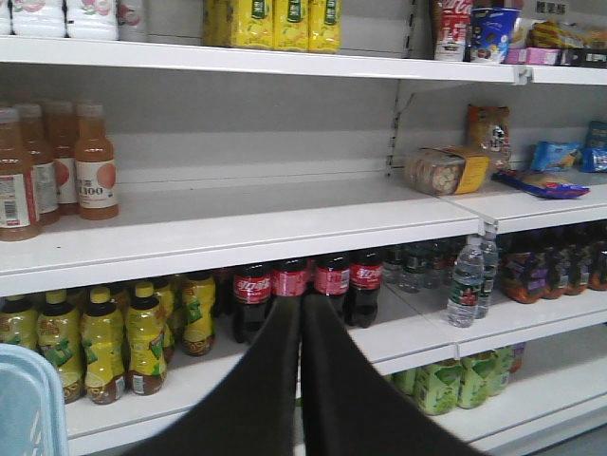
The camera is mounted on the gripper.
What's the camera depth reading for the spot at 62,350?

~77.9 centimetres.

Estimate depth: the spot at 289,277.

~98.4 centimetres.

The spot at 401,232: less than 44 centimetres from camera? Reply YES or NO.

NO.

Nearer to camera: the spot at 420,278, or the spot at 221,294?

The spot at 221,294.

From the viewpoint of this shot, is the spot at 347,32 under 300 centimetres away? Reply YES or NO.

YES.

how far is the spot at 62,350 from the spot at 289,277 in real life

~43.2 centimetres.

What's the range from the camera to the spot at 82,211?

~83.1 centimetres.

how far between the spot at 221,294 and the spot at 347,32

~65.2 centimetres.

